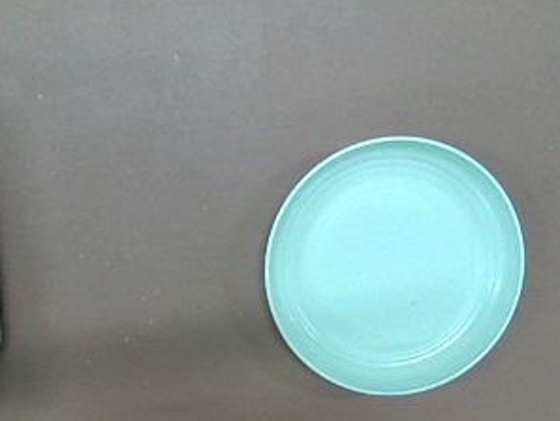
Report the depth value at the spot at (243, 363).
0.573 m
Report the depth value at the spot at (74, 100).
0.549 m
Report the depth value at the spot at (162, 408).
0.570 m
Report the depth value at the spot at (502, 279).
0.570 m
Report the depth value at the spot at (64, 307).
0.558 m
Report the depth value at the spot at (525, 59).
0.576 m
